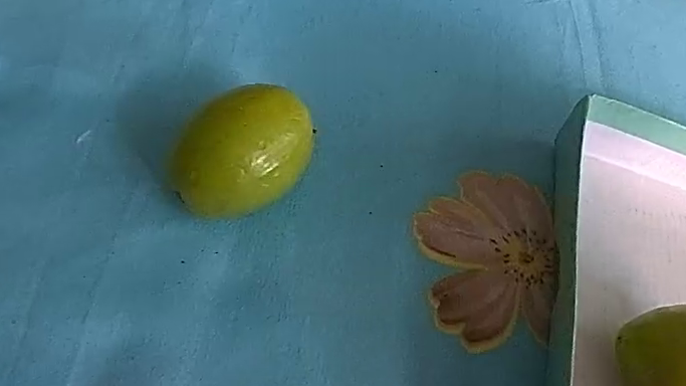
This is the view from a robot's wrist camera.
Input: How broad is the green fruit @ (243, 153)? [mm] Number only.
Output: 49
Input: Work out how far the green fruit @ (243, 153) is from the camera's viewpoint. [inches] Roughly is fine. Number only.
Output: 7
